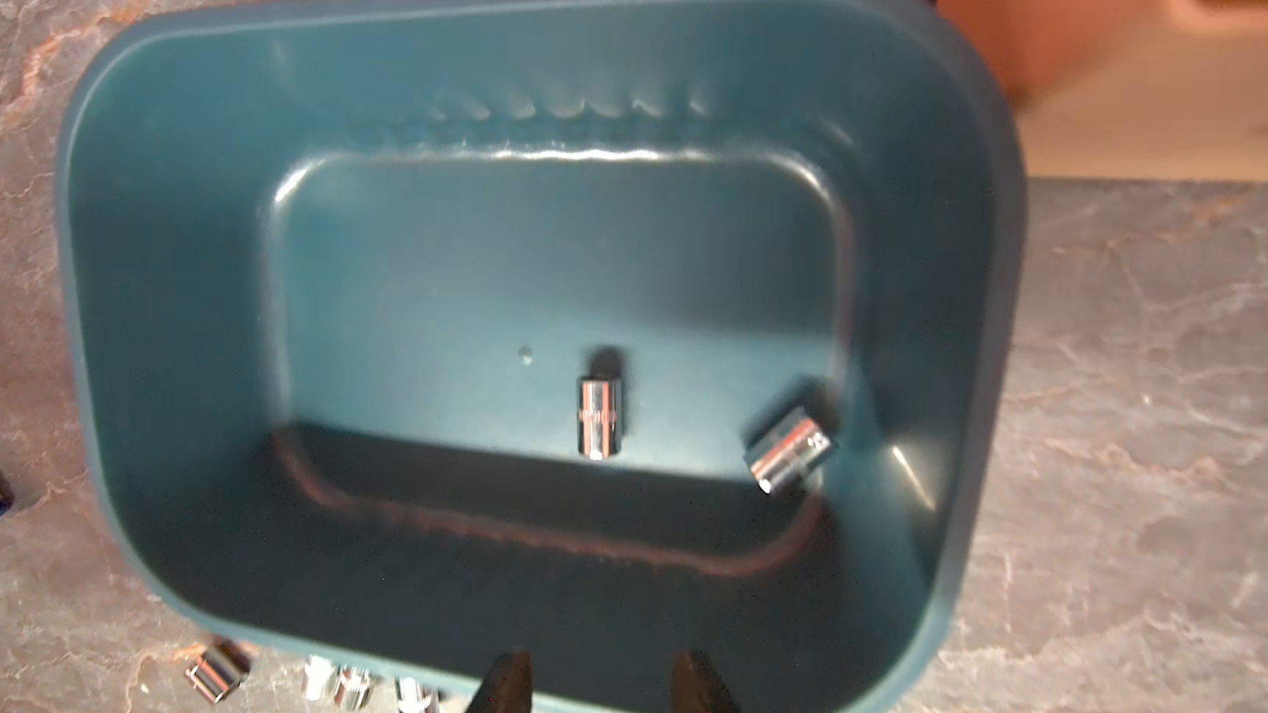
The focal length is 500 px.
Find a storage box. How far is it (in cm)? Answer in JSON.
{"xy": [145, 286], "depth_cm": 16.4}
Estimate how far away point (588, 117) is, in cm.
15.6
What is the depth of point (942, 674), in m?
0.176
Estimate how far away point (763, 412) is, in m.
0.171
